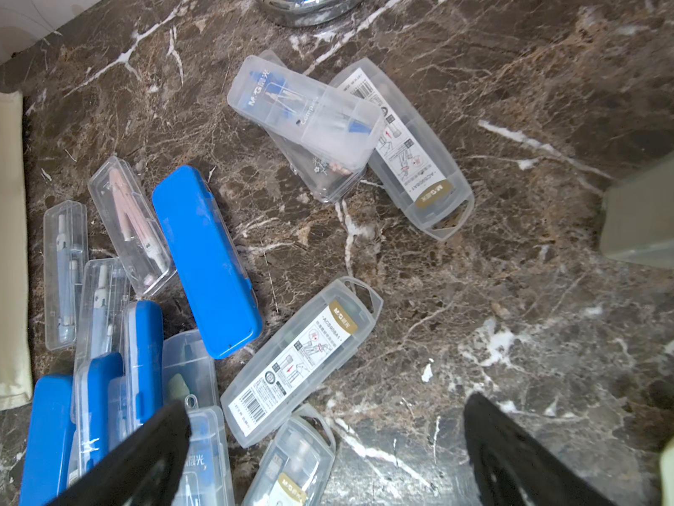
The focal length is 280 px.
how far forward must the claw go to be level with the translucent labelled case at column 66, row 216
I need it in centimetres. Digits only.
21.7
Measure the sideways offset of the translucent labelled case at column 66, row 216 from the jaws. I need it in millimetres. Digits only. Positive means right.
-275
